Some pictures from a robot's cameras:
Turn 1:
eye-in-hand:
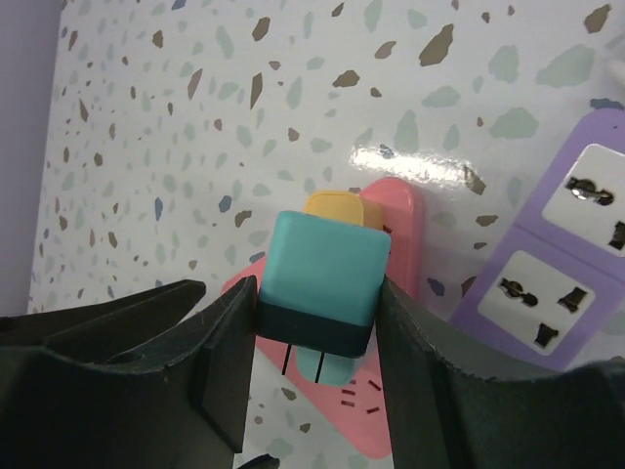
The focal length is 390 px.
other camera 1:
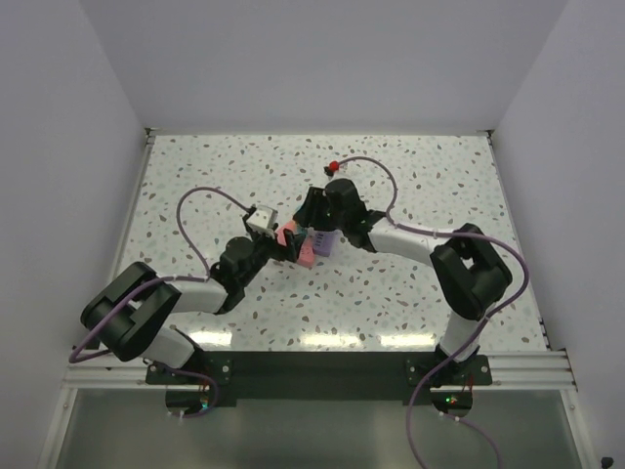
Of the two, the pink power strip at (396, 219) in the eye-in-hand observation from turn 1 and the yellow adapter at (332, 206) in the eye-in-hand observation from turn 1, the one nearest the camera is the yellow adapter.
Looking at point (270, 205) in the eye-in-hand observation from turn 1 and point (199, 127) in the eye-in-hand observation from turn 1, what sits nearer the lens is point (270, 205) in the eye-in-hand observation from turn 1.
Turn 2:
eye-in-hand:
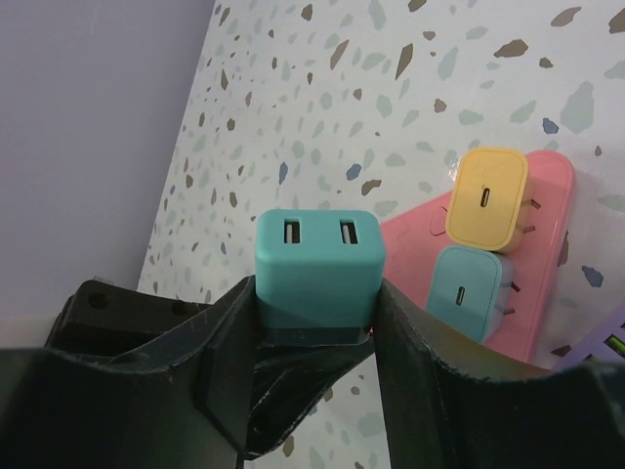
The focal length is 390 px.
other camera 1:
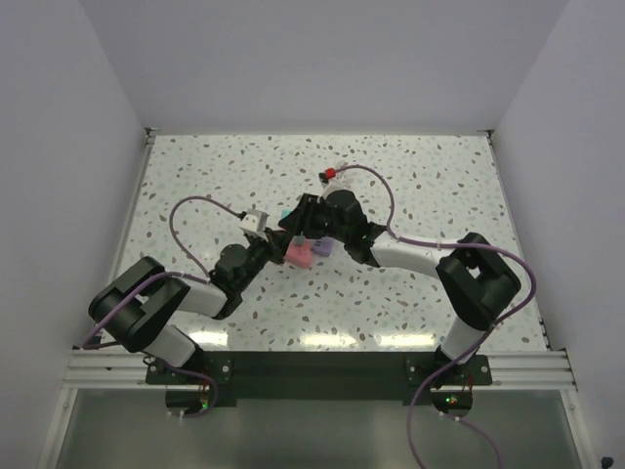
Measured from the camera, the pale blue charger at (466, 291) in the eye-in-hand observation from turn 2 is 161 mm away.
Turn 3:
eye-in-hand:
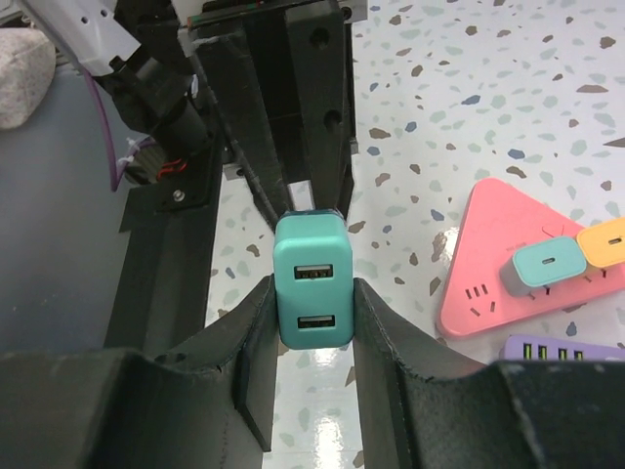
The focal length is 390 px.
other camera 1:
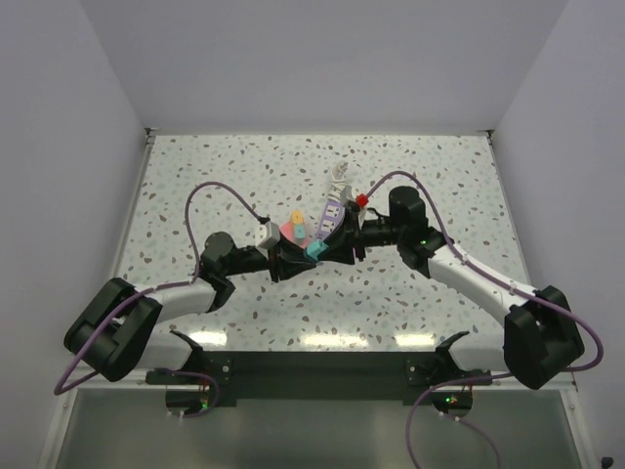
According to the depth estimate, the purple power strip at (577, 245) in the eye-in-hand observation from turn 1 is 152 mm from the camera.
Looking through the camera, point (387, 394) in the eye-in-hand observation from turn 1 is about 117 mm away.
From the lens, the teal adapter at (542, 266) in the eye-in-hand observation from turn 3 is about 249 mm away.
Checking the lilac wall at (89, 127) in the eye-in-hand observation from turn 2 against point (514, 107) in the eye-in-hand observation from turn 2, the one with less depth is point (514, 107) in the eye-in-hand observation from turn 2.
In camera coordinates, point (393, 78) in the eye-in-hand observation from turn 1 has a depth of 229 mm.
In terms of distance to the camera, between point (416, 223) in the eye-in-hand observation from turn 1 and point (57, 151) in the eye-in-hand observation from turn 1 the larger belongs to point (57, 151) in the eye-in-hand observation from turn 1.
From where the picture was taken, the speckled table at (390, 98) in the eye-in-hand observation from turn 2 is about 290 mm away.
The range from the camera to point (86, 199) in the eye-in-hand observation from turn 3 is 508 mm.
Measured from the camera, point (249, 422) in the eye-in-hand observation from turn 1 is 295 mm away.
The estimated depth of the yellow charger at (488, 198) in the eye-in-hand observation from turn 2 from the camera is 158 mm.
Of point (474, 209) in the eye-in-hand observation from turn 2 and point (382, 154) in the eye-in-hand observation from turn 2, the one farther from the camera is point (382, 154) in the eye-in-hand observation from turn 2.
